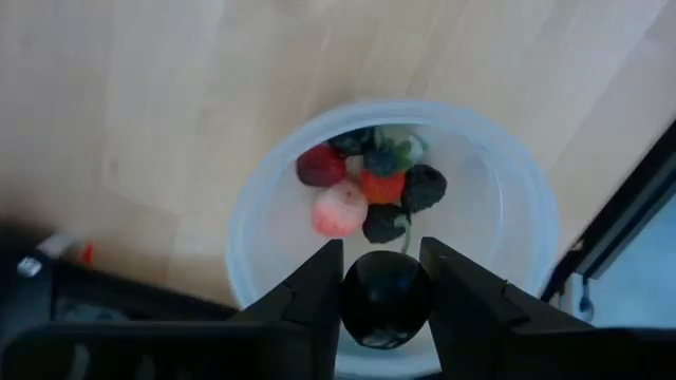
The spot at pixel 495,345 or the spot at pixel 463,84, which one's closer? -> the spot at pixel 495,345
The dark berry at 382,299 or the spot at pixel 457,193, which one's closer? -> the dark berry at 382,299
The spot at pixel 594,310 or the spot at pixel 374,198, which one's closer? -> the spot at pixel 374,198
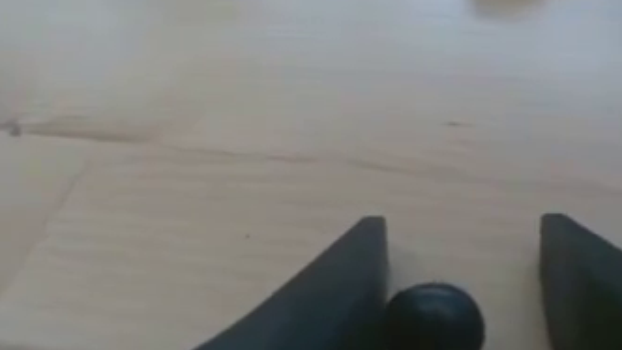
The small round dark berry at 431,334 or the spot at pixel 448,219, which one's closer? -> the small round dark berry at 431,334
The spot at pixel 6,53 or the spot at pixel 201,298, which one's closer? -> the spot at pixel 201,298
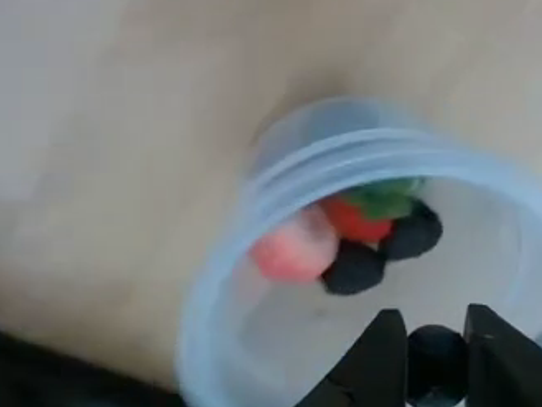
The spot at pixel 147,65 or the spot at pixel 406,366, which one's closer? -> the spot at pixel 406,366
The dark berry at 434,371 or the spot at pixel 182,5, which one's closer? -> the dark berry at 434,371
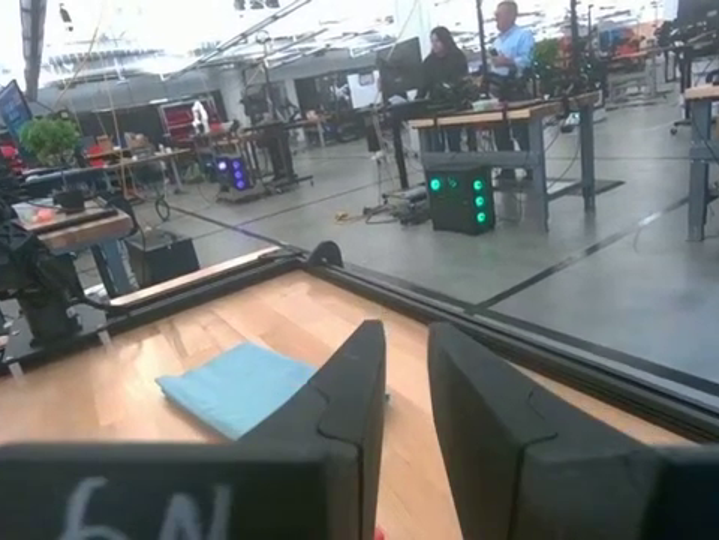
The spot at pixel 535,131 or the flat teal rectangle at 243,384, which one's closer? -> the flat teal rectangle at 243,384
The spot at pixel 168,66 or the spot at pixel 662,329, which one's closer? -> the spot at pixel 662,329
